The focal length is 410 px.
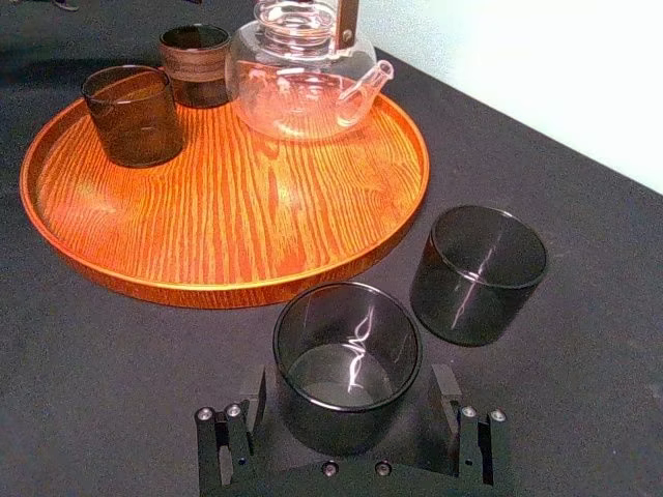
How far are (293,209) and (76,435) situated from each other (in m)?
0.194

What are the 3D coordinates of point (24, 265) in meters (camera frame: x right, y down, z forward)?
(-0.204, 0.007, 0.266)

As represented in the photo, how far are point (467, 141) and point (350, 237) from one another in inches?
7.47

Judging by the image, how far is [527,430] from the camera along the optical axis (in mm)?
210

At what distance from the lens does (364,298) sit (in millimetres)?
211

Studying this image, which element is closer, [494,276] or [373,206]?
[494,276]

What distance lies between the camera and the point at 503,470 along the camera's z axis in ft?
0.453

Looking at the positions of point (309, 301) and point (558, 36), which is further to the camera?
point (558, 36)

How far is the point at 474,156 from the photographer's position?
384 millimetres

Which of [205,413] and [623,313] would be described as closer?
[205,413]

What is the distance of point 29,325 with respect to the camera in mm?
236

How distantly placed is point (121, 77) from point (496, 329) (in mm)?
347

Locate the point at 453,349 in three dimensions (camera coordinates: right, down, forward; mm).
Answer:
(71, 56, 241)

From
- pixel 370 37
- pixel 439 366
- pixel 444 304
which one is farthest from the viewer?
pixel 370 37

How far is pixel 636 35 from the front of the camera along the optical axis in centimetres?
33.8

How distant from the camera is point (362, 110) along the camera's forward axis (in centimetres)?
34.6

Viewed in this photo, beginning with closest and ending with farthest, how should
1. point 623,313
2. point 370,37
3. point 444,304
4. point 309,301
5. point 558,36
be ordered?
1. point 309,301
2. point 444,304
3. point 623,313
4. point 558,36
5. point 370,37

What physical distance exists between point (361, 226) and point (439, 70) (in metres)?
0.309

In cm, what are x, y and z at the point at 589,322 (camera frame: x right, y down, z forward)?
(16.4, 4.4, 26.0)

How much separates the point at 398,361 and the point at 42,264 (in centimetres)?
23.8

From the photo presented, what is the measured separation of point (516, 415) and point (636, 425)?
0.211 ft

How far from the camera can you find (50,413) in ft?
0.665

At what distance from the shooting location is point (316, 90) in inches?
13.29
